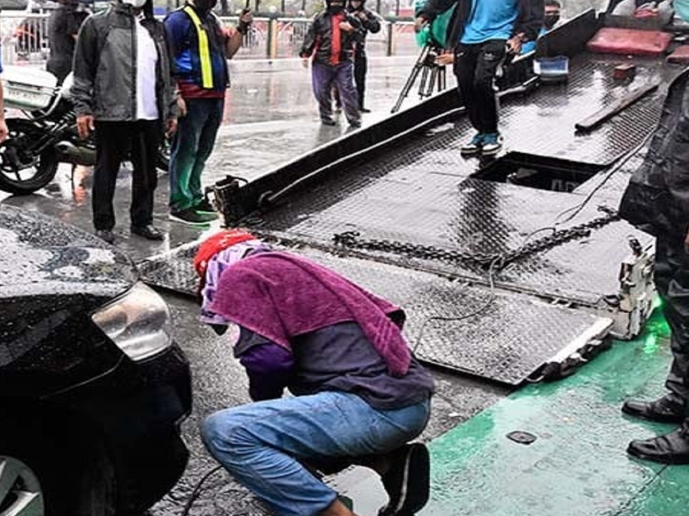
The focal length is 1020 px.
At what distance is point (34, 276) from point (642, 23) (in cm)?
838

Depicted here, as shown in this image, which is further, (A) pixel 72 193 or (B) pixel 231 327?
(A) pixel 72 193

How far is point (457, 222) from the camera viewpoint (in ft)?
20.4

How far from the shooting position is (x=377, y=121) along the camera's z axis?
740 cm

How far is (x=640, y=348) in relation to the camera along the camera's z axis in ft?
16.2

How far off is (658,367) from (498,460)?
1315 millimetres

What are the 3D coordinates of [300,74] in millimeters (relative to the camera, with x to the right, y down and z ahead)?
(-944, -3913, 21599)

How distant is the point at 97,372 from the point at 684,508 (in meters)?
2.03

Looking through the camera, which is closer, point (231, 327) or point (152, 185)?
point (231, 327)

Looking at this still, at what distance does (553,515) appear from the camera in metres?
3.40

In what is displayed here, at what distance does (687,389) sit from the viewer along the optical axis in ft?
13.3

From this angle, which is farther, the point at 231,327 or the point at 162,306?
the point at 231,327

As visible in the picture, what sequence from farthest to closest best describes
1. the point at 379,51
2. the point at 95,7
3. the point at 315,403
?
the point at 379,51
the point at 95,7
the point at 315,403

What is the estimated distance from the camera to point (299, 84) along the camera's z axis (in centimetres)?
1910

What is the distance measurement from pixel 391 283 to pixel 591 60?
506 cm

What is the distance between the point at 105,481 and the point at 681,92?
233 cm

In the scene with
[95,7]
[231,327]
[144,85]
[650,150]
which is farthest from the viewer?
[95,7]

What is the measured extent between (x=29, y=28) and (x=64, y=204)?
11.4 meters

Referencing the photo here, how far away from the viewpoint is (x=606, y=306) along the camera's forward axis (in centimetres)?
505

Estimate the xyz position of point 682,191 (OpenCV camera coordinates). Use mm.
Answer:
(1145, -228, 3605)

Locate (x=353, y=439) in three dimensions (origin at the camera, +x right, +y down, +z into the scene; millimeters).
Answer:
(25, 529, 2992)

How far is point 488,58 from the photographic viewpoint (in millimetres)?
7022

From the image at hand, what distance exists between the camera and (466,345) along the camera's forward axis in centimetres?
473
